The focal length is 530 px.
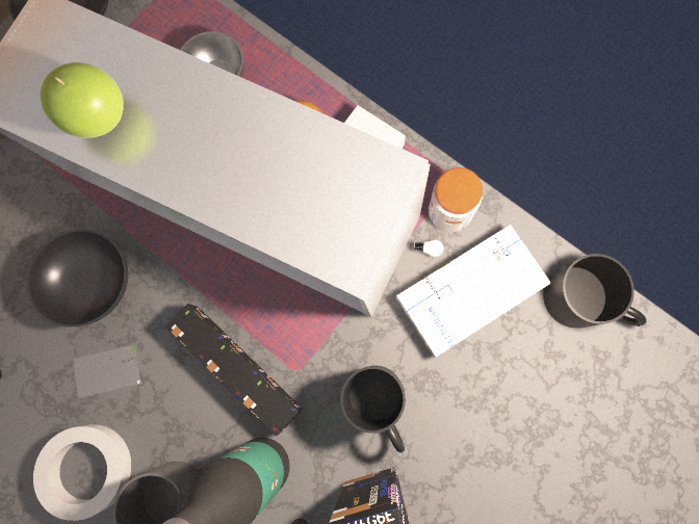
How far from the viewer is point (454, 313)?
692mm

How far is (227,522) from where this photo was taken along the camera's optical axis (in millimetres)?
492

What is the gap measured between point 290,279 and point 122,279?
0.23 meters

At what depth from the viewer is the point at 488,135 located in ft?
5.45

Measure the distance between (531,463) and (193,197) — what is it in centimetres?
53.5

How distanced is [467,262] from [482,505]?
318mm

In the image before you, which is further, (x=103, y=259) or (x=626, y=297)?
(x=103, y=259)

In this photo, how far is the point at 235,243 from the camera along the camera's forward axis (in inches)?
30.01

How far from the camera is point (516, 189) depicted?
5.323 ft

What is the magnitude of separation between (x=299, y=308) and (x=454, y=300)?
0.705 ft

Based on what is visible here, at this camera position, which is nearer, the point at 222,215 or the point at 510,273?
the point at 222,215

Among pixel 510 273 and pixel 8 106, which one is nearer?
pixel 8 106

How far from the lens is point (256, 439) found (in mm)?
703

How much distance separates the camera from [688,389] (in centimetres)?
68.4

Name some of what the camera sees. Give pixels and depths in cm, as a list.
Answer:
- jar [455,199]: 65.2 cm
- mug [592,293]: 71.4 cm
- card [106,371]: 75.0 cm
- bowl [77,278]: 77.4 cm

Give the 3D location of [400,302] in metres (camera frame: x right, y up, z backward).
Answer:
(0.069, -0.053, -0.701)

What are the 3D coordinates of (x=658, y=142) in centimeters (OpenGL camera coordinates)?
(97.9, 37.7, -161.5)

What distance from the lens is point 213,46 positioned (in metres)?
0.81
